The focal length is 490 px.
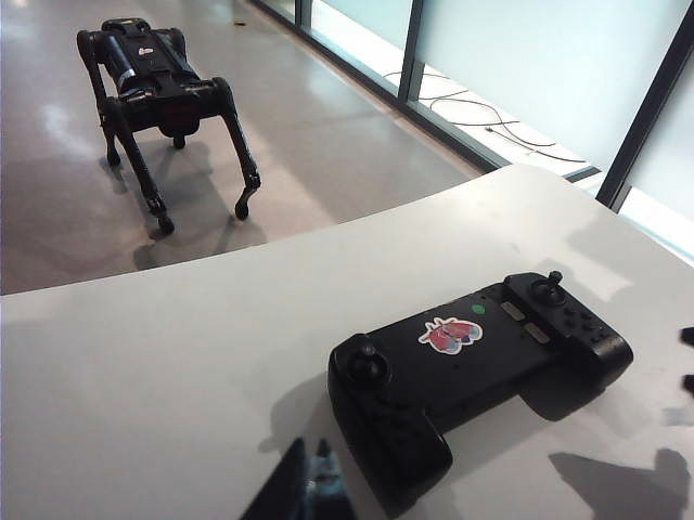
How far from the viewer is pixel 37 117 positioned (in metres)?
2.02

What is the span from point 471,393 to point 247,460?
0.508 feet

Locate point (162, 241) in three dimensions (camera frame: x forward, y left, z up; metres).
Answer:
(1.533, 0.604, 0.063)

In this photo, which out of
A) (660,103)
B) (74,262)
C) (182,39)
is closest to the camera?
(660,103)

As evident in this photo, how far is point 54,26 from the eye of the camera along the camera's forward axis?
279.1 centimetres

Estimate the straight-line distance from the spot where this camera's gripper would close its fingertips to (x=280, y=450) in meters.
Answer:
0.25

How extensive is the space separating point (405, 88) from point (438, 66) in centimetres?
25.7

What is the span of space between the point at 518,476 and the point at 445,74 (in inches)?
80.36

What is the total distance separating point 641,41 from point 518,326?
1374mm

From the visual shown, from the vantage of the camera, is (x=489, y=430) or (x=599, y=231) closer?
(x=489, y=430)

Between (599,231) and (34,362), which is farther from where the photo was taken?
(599,231)

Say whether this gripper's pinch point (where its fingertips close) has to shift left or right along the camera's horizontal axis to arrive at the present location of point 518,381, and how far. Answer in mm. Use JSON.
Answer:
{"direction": "right", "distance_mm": 130}

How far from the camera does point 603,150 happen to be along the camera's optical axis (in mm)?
1591

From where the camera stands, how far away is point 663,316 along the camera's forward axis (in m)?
0.46

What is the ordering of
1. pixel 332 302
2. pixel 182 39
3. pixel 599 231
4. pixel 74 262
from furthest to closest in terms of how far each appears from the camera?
1. pixel 182 39
2. pixel 74 262
3. pixel 599 231
4. pixel 332 302

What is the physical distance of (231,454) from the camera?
1.047 feet

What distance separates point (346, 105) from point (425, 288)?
2119 mm

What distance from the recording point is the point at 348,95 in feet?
8.20

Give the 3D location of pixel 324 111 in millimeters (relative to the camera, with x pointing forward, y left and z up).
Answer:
(2339, 151, 715)

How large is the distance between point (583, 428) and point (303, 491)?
0.34 metres

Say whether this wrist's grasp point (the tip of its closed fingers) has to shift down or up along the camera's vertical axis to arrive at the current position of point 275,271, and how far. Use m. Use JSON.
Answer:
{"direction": "up", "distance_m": 0.029}

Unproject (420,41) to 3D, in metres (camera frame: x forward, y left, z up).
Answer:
(2.187, -0.282, 0.973)

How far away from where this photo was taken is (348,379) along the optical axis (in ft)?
1.07

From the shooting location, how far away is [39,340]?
0.37m

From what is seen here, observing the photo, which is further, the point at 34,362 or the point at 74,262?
the point at 74,262

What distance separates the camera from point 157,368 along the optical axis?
361mm

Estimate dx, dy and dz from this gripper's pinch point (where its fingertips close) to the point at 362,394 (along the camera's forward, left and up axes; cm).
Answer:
(22.4, -1.3, -4.9)
